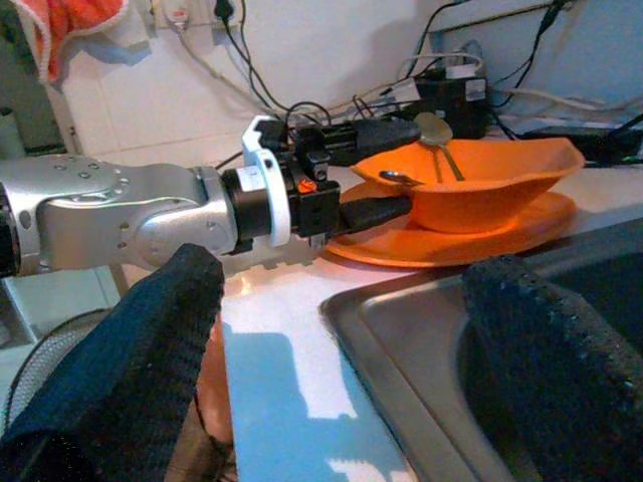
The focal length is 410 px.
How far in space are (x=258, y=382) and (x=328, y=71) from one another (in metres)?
0.743

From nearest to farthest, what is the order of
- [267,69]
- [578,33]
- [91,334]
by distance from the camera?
[91,334] < [578,33] < [267,69]

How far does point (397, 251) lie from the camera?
0.315 metres

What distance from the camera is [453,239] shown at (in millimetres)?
324

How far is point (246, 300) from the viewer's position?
0.986 ft

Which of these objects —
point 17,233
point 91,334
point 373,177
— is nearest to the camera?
point 91,334

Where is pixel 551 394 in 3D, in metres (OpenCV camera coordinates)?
(0.041, 0.028, 0.070)

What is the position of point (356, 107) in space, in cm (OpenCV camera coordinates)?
(7.5, -27.7, 86.2)

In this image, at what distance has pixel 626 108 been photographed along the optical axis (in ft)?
1.616

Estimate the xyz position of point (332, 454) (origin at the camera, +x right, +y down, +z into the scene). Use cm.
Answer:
(0.5, 9.3, 16.9)

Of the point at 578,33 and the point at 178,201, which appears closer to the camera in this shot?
the point at 178,201

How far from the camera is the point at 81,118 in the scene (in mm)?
734

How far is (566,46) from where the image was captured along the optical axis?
55.7 cm

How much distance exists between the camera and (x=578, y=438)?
64 mm

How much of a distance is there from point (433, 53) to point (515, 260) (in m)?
0.907

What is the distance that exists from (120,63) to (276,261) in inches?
23.37

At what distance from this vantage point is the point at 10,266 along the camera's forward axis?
0.633ft

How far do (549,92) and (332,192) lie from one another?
0.525 metres

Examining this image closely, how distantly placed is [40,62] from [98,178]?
630mm

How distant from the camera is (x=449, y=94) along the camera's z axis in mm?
692

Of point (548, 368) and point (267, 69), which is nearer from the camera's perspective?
point (548, 368)

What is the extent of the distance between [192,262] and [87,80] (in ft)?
2.592

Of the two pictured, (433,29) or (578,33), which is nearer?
(578,33)
